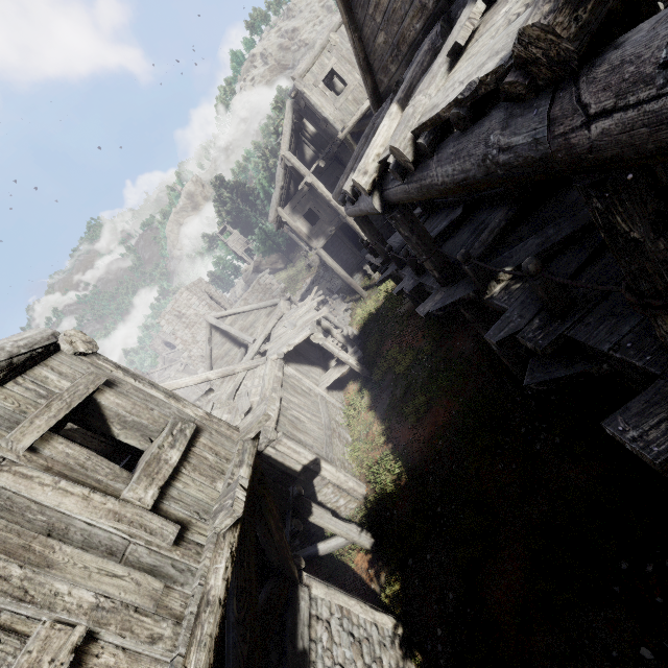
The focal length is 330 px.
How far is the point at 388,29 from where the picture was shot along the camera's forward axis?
6.36 metres

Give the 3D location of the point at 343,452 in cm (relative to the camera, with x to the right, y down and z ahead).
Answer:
(39, 465, 1310)

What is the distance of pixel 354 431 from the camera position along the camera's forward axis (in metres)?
14.6

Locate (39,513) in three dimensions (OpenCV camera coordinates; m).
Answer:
(-2.42, 1.47, 2.74)

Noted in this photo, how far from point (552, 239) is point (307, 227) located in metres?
17.7

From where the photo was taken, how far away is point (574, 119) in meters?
1.84

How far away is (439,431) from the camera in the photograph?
30.8 ft

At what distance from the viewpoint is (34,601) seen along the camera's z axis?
2.29 meters

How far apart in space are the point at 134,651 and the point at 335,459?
10.2 meters

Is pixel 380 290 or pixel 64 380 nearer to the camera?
pixel 64 380

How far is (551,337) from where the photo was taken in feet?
12.4

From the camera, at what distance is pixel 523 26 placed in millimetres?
1861

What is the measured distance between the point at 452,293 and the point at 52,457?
19.4ft

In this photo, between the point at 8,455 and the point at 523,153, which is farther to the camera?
the point at 8,455

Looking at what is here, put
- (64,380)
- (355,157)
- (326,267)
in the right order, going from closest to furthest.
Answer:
(64,380) < (355,157) < (326,267)

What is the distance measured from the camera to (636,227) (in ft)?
6.92

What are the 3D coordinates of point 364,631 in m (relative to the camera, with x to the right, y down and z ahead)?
(0.61, 5.88, 6.59)

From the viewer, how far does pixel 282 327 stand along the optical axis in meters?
17.6

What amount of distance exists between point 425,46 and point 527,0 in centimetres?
354

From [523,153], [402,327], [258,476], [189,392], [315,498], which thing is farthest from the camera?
[189,392]

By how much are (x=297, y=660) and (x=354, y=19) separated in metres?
11.7

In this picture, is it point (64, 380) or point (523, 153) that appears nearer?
point (523, 153)

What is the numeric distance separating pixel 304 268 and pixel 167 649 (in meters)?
39.8
